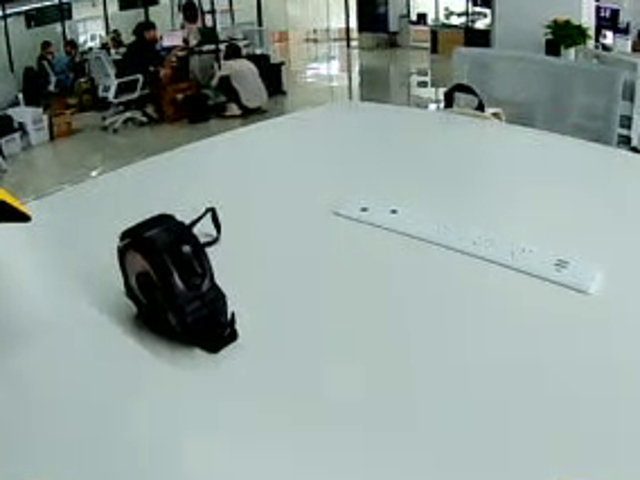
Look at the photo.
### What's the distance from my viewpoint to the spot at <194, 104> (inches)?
170.1 inches.

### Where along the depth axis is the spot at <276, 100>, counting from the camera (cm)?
450.8 centimeters.

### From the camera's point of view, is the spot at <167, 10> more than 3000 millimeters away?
Yes.

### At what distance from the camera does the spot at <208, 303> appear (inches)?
13.3 inches.

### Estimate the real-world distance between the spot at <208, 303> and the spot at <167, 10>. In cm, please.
660.3 centimeters.

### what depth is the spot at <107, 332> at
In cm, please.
35.8 centimeters.

